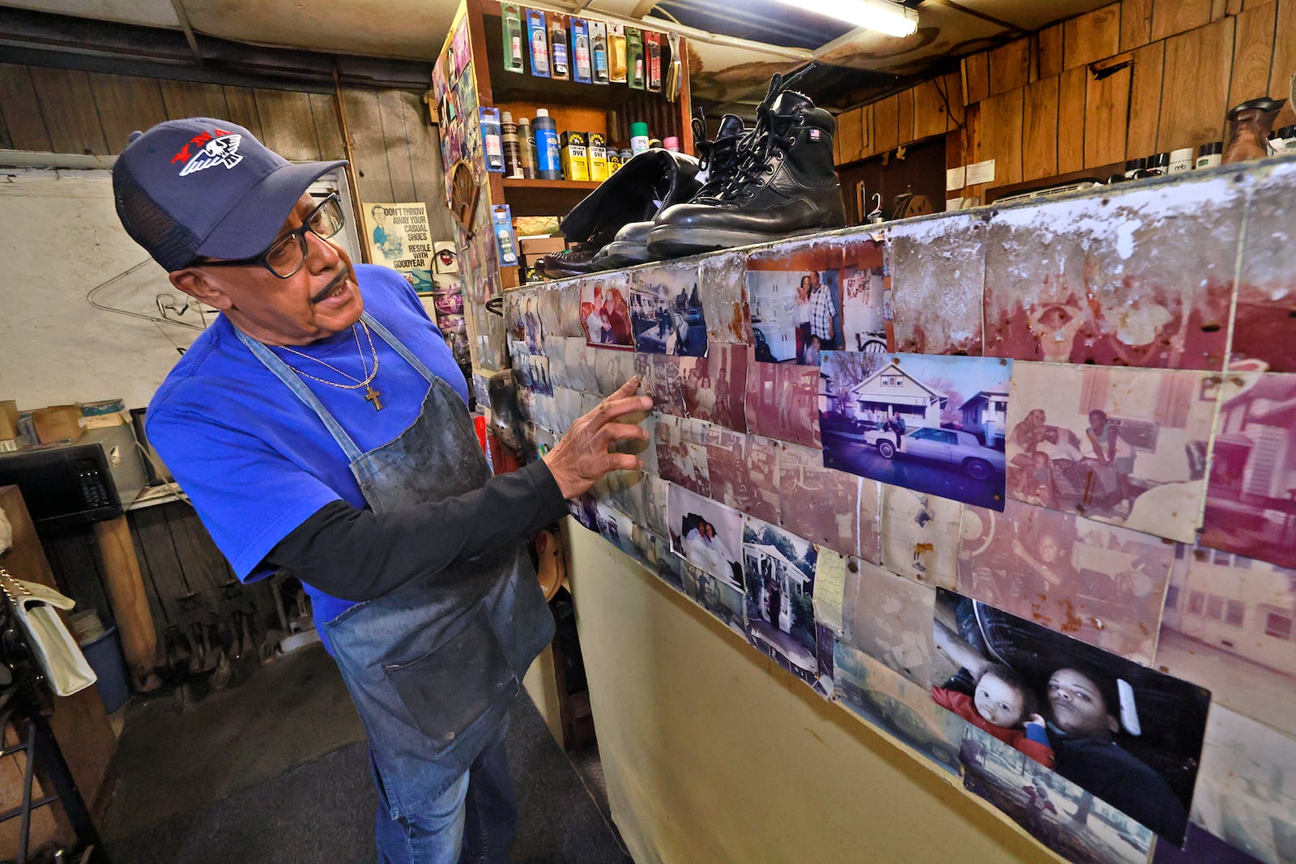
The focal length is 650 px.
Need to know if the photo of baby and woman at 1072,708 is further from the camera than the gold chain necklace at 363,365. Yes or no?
No.
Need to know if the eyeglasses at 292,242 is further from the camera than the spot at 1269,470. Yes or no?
Yes.
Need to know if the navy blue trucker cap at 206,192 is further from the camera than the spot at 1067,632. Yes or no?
Yes.
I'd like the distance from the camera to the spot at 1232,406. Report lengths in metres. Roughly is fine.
It's about 0.30 metres away.
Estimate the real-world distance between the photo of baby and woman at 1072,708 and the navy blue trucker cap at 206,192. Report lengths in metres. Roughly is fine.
About 0.84 metres apart.
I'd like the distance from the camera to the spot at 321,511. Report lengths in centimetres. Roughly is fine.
Roughly 64 centimetres from the viewpoint.
